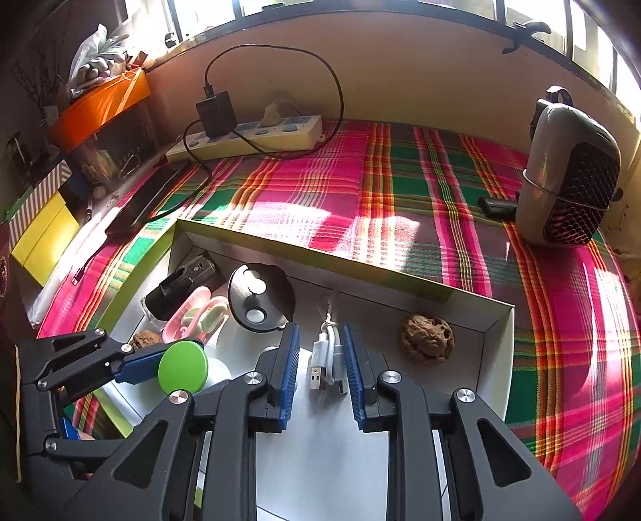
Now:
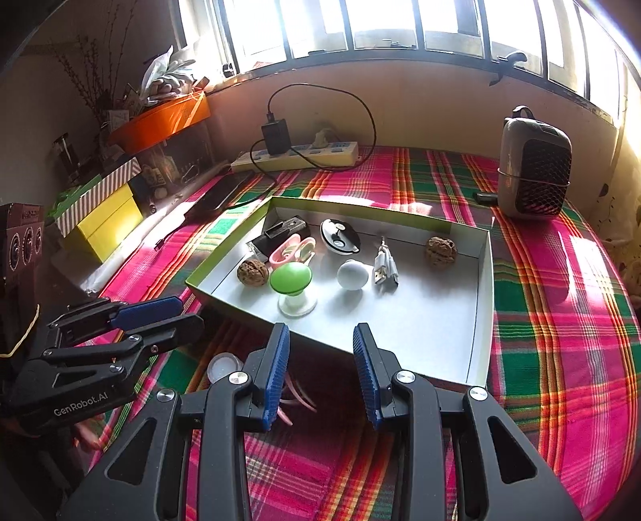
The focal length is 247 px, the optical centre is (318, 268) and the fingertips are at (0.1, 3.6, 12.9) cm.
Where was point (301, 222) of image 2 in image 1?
[209, 265]
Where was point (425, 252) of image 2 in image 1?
[400, 338]
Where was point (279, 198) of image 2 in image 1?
[185, 222]
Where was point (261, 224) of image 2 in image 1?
[165, 263]
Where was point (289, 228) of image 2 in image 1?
[191, 277]
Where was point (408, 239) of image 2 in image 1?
[377, 298]
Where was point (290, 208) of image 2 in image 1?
[203, 235]
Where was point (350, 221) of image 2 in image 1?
[283, 264]
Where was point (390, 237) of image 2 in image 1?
[347, 292]
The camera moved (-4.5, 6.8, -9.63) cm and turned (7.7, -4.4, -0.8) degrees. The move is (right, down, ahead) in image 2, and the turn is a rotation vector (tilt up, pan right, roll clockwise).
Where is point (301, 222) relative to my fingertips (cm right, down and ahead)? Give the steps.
Same point in image 1: (209, 265)
Lens distortion: small
With the camera's turn undone = (209, 265) rotated by (-7.7, 4.4, 0.8) degrees = (230, 297)
Parallax in y = 297 - 222 = 75 px
Pixels from centre = 297 - 268 = 29 px
Depth = (focal length * move down - pixels from centre * move ahead) / parallax = (247 * 6.8 - 29 * (-9.63)) / 75 = (1679.6 - (-279.27)) / 75 = 1958.87 / 75 = 26.1 cm
Right of the camera ~ -1.9 cm
Down from the camera ~ -5.0 cm
Offset = (right, down, depth) - fingertips = (-1.9, -5.0, 26.1) - (0.1, 3.6, 12.9) = (-2.0, -8.6, 13.2) cm
If I closed now, would that point be between the fingertips? no
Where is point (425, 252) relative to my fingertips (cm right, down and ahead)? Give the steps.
Same point in image 1: (400, 338)
Lens distortion: small
With the camera's turn undone = (400, 338) rotated by (-7.7, 4.4, 0.8) degrees = (425, 380)
Parallax in y = 380 - 252 = 128 px
Pixels from centre = 380 - 268 = 112 px
Depth = (focal length * move down - pixels from centre * move ahead) / parallax = (247 * 6.8 - 112 * (-9.63)) / 128 = (1679.6 - (-1078.56)) / 128 = 2758.16 / 128 = 21.5 cm
Right of the camera ~ 10.0 cm
Down from the camera ~ -1.6 cm
Offset = (right, down, depth) - fingertips = (10.0, -1.6, 21.5) - (0.1, 3.6, 12.9) = (9.9, -5.2, 8.6) cm
If I closed now, would that point be between the fingertips? no
